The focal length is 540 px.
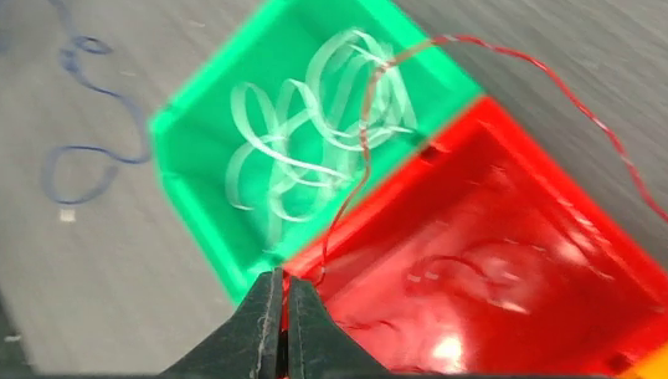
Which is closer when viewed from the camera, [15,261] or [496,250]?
[496,250]

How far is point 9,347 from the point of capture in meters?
0.429

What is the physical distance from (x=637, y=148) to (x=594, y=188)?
0.028m

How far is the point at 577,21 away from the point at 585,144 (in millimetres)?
70

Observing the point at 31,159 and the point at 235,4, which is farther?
the point at 31,159

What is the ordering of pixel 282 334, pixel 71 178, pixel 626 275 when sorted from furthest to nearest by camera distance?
pixel 71 178, pixel 626 275, pixel 282 334

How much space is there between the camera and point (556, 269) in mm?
287

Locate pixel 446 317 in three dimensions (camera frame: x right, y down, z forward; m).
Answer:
(0.063, 0.072, 0.303)

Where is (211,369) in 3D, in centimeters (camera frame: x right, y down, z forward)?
(-1.9, 2.8, 7.9)

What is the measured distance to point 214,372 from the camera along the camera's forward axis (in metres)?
0.079

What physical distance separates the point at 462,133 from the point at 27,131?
402 millimetres

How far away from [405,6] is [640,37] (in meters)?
0.132

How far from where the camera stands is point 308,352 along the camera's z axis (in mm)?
89

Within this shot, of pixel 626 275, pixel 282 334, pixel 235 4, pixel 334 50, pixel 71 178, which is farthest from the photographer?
pixel 71 178

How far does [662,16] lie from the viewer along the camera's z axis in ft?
0.975

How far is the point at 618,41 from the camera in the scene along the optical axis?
30.2 centimetres

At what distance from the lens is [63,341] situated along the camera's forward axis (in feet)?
1.341

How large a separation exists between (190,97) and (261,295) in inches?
8.14

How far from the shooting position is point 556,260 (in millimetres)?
288

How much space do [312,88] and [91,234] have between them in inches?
8.89

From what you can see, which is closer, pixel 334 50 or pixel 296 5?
pixel 296 5

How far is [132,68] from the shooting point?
43.1cm

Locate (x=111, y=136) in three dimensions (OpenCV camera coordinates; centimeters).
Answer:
(-18.2, -4.3, 42.7)
